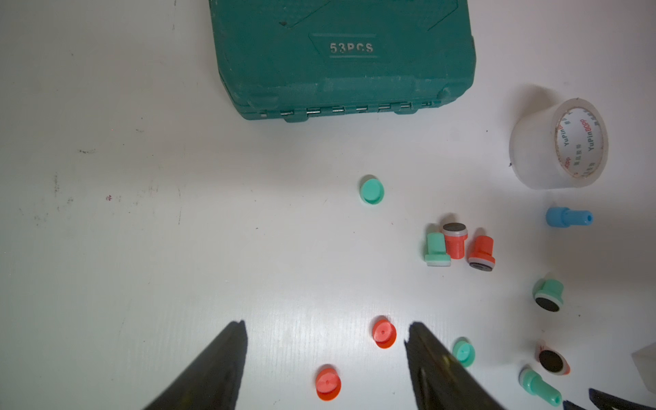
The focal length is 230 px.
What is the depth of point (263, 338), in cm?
22.8
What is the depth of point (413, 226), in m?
0.268
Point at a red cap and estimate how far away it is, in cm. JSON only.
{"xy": [383, 332], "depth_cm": 25.5}
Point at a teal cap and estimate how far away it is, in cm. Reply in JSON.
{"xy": [372, 191], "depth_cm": 25.5}
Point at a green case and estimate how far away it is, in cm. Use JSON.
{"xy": [311, 57], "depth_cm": 19.0}
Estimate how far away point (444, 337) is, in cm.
27.5
